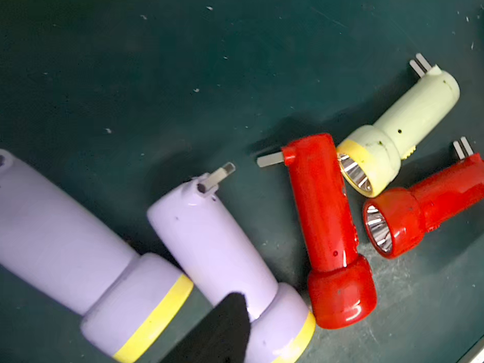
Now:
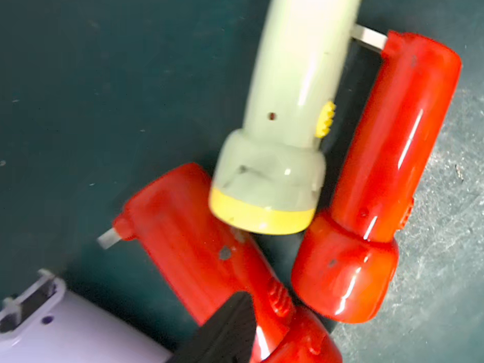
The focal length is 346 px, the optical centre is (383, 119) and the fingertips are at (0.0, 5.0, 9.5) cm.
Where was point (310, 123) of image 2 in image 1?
[408, 146]
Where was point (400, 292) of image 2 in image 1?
[400, 269]
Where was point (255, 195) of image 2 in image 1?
[380, 158]
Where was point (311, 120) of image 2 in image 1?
[409, 145]
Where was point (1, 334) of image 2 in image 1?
[199, 192]
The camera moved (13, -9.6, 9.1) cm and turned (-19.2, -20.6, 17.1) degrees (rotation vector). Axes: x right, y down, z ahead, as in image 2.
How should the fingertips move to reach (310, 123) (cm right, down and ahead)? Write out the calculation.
Match in image 1: (408, 146)
Lens distortion: small
Corrected for the turn = (408, 146) rotated by (19.2, 20.6, -17.1) degrees = (534, -6)
Parallax in x = 534 - 310 = 224 px
Pixels from centre = 534 - 383 = 151 px
Depth = (focal length · move right - pixels from centre · move ahead) / parallax = (346 · 13 - 151 · 9.1) / 224 = (4498 - 1374.1) / 224 = 3123.9 / 224 = 13.9 cm
Right of the camera = (x - centre x) · depth / focal length = (310 - 383) · 13.9 / 346 = -2.9 cm
Down from the camera = (y - centre y) · depth / focal length = (123 - 119) · 13.9 / 346 = 0.2 cm
From the fingertips = (right, down, depth) - fingertips = (-2.9, 0.2, 13.9) - (0.0, 5.0, 9.5) = (-2.9, -4.8, 4.4) cm
Between the fingers? no
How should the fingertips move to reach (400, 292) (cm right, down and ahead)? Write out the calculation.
Match in image 1: (400, 269)
Lens distortion: small
Corrected for the turn = (400, 269) rotated by (19.2, 20.6, -17.1) degrees = (554, 123)
Parallax in y = 123 - 292 = -169 px
Pixels from centre = 123 - 119 = 4 px
Depth = (focal length · move down - pixels from centre · move ahead) / parallax = (346 · (-9.6) - 4 · 9.1) / (-169) = (-3321.6 - 36.4) / (-169) = -3358 / (-169) = 19.9 cm
Right of the camera ≈ 0.9 cm
Down from the camera ≈ 9.4 cm
From the fingertips = (right, down, depth) - fingertips = (0.9, 9.4, 19.9) - (0.0, 5.0, 9.5) = (0.9, 4.4, 10.4) cm
Between the fingers? no
